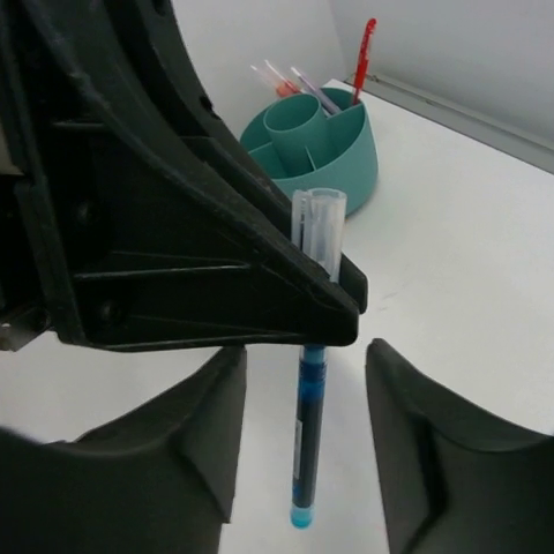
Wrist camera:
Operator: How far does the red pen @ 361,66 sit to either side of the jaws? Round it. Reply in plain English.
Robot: That's 6cm to the right.
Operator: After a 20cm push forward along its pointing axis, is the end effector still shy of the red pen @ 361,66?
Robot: Yes
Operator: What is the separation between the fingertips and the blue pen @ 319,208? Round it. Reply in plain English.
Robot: 5cm from the fingertips.
